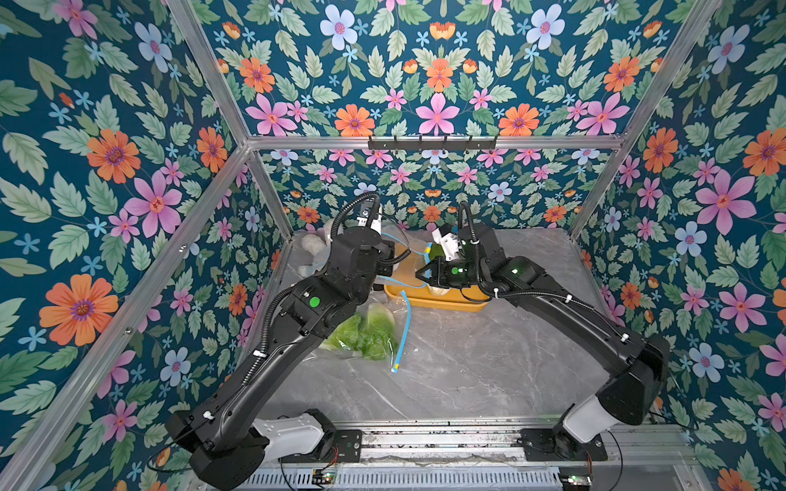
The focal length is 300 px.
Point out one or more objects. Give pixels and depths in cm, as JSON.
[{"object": "aluminium base rail", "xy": [449, 447], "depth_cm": 76.2}]
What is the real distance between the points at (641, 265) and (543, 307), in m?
0.634
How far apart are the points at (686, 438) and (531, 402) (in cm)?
38.4
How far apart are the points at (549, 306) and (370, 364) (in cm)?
58.6
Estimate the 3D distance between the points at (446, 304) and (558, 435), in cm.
43.5
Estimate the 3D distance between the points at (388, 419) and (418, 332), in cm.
26.1
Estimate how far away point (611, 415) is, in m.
0.481
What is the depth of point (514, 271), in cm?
53.6
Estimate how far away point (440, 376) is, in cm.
86.8
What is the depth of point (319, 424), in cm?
64.9
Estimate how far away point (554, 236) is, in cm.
122.6
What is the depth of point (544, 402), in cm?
82.1
